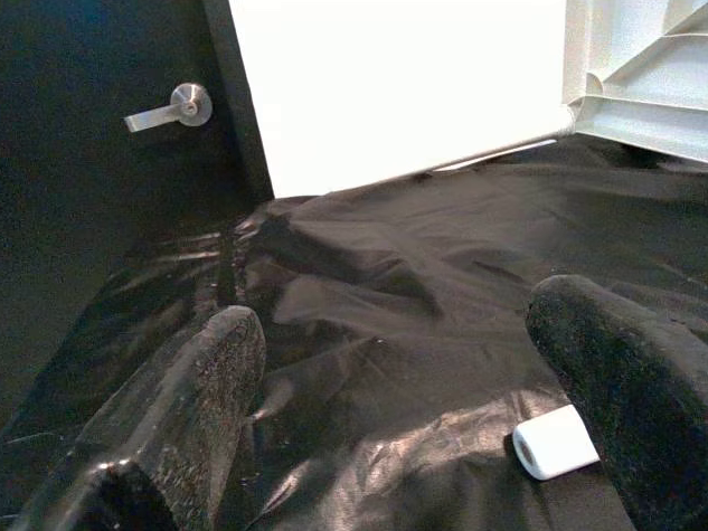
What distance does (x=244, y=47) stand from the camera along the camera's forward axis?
545 millimetres

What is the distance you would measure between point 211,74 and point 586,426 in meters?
0.630

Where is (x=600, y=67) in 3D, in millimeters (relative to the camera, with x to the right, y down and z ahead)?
(338, -271, 620)

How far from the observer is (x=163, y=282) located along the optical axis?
1.308ft

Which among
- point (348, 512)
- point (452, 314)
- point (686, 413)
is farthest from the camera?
point (452, 314)

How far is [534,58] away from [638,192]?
251 mm

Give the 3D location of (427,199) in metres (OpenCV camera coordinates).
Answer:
(0.091, -0.081, 0.560)

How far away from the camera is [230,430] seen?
0.272 ft

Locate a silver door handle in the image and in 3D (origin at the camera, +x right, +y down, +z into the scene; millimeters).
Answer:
[175, 106], at (-234, -208, 598)

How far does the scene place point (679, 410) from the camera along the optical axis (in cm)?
6.1

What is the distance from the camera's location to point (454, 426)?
0.719ft

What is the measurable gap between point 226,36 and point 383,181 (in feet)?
0.872

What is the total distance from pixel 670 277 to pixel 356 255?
24.5 centimetres

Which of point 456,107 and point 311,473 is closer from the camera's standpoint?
point 311,473

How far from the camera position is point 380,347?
0.918 feet

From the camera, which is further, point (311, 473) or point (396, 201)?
point (396, 201)

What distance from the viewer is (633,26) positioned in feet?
1.874

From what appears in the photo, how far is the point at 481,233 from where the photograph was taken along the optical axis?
44.7cm

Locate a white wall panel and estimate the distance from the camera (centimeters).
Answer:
(397, 87), 59.4 centimeters
